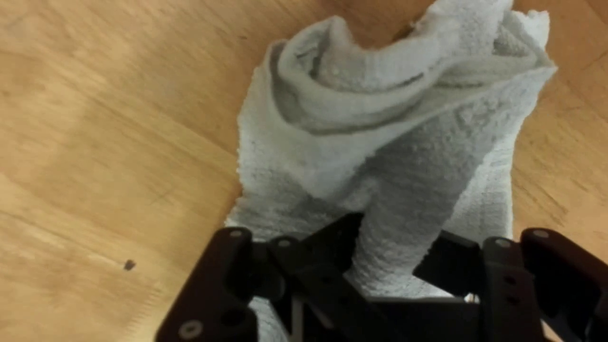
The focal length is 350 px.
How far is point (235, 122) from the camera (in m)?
0.157
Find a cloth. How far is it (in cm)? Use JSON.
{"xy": [378, 128], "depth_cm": 13.2}
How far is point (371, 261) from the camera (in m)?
0.139
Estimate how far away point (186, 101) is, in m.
0.150
